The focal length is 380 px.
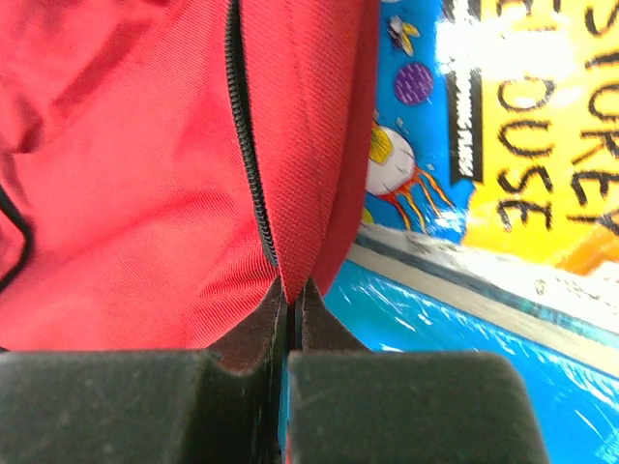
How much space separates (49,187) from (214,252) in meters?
0.149

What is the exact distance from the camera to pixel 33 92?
0.776 ft

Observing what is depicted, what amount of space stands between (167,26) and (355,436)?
21.0 centimetres

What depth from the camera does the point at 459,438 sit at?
0.096 ft

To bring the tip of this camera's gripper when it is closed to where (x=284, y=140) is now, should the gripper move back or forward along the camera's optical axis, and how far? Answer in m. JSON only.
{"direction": "back", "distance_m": 0.030}

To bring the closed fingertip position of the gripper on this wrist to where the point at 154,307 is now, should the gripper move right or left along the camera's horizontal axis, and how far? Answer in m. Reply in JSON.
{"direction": "left", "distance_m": 0.088}

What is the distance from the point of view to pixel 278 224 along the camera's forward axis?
0.392 feet

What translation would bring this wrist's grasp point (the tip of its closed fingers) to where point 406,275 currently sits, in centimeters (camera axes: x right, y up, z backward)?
(5.2, 0.0, -3.7)

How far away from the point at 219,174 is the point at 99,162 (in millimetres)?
95

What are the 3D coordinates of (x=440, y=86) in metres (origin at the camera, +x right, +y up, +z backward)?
(0.050, 0.057, -0.146)

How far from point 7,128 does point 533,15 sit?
0.306 meters

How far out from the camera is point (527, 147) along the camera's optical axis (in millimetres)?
138

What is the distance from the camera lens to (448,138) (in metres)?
0.152

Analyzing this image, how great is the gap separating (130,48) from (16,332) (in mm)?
212

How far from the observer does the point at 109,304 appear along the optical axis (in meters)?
0.237

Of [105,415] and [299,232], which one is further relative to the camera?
[299,232]

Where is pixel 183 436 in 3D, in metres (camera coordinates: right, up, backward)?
(-0.011, -0.017, -0.032)

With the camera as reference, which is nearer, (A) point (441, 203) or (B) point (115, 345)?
(A) point (441, 203)

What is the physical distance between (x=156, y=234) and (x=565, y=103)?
0.661 feet

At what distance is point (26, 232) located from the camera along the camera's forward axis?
11.02 inches

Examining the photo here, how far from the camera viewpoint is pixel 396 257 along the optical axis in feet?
0.609

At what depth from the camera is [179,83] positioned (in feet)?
0.627

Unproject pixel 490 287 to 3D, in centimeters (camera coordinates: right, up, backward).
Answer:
(7.8, -2.3, -16.5)

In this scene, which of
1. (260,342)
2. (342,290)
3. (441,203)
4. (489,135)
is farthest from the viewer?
(342,290)

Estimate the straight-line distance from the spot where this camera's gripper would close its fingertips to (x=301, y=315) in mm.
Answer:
48

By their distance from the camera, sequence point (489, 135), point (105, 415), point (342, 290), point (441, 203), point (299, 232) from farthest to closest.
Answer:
point (342, 290)
point (441, 203)
point (489, 135)
point (299, 232)
point (105, 415)

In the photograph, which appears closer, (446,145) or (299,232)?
(299,232)
